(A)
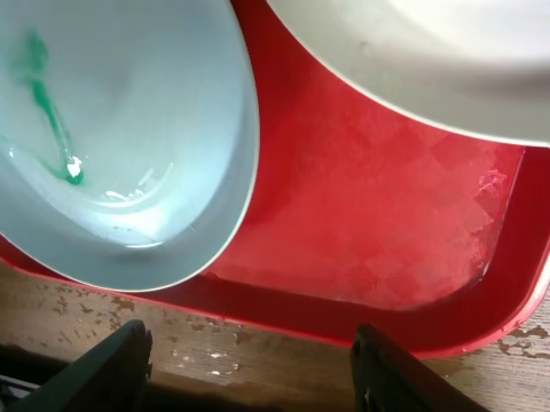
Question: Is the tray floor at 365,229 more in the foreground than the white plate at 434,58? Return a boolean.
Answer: false

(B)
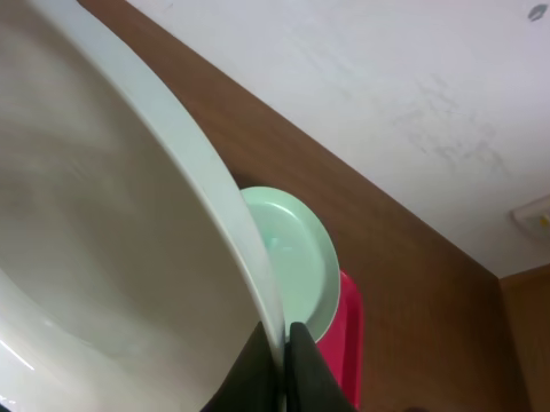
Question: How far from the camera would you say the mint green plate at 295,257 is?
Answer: The depth is 0.457 m.

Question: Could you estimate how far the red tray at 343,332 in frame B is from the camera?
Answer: It's 0.470 m away.

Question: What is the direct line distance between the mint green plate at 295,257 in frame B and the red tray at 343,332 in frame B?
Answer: My estimate is 0.116 m.

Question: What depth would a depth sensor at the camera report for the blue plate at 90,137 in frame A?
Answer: Close to 0.178 m.

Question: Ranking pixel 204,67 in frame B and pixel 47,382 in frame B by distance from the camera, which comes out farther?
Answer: That would be pixel 204,67 in frame B.

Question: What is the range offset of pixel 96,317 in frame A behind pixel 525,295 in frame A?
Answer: Just about 0.109 m.

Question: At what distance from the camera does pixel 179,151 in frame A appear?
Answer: It's about 0.167 m away.

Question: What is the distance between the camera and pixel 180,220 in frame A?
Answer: I'd say 0.183 m.

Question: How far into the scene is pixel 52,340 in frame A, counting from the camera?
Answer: It's about 0.278 m away.

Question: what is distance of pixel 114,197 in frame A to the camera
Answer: It's roughly 0.189 m from the lens.

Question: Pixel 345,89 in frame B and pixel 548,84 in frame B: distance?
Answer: It's about 0.276 m.

